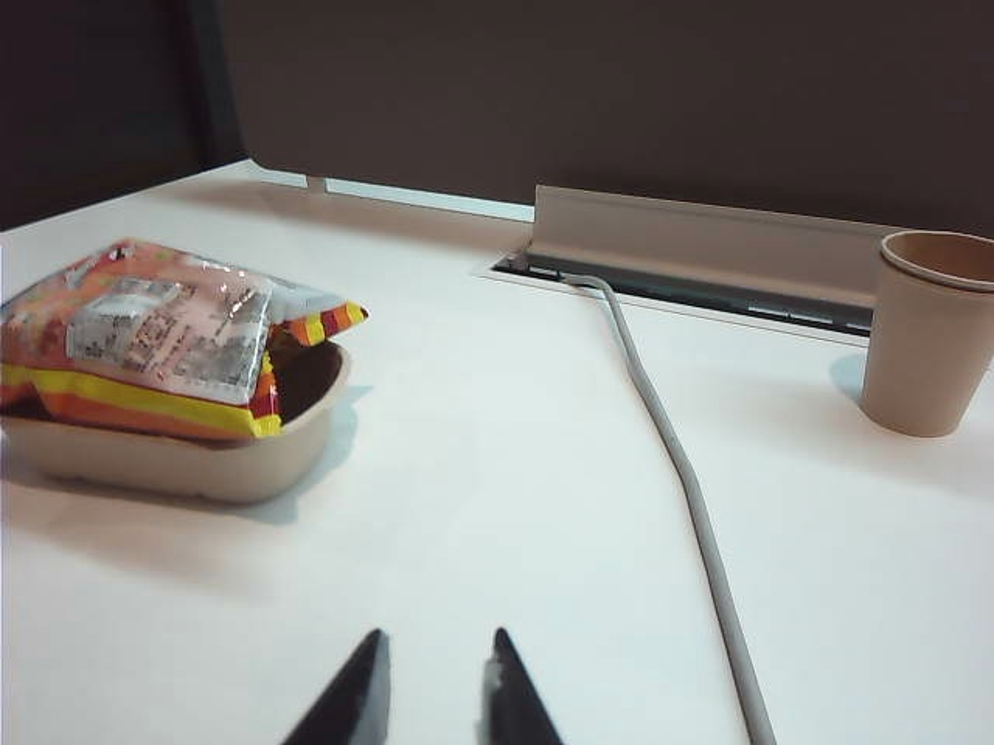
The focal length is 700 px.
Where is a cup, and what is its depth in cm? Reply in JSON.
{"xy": [929, 356], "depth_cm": 37.5}
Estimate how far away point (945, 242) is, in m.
0.403
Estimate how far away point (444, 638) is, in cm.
28.3
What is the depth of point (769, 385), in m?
0.453
